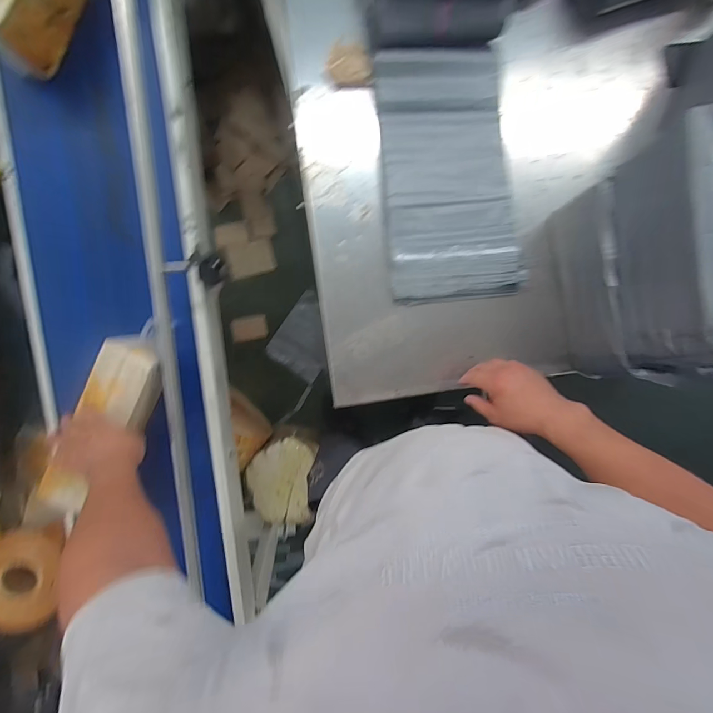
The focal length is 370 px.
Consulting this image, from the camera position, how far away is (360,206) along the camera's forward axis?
2.134 ft

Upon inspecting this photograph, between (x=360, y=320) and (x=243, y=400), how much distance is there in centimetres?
78.9

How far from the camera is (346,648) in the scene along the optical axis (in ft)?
0.697

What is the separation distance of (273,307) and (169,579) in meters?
1.179

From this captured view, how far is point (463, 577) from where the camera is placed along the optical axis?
0.229 metres

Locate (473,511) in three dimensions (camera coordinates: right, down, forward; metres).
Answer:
(0.087, 0.116, 0.279)

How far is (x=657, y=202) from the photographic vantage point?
489 mm

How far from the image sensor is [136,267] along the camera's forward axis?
2.525ft

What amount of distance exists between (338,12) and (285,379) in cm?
105.2

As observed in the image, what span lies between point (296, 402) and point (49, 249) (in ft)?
2.836

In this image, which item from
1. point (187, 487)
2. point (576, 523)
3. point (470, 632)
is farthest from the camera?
point (187, 487)

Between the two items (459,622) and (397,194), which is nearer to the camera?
(459,622)

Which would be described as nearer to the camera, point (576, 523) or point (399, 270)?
point (576, 523)

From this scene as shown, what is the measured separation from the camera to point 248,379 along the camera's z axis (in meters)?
1.406

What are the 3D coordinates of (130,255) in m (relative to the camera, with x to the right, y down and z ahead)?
(-0.461, -0.207, 0.763)

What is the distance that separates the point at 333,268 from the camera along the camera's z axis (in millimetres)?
642

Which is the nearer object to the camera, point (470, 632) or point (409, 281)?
point (470, 632)

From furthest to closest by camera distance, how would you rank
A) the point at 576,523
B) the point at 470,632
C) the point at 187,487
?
the point at 187,487, the point at 576,523, the point at 470,632

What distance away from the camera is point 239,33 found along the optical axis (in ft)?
4.281

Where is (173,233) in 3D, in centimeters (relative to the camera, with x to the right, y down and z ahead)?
(-36.3, -24.3, 73.9)

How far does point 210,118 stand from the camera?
132.6 cm

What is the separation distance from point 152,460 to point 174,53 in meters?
0.794

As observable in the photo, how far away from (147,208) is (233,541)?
707mm
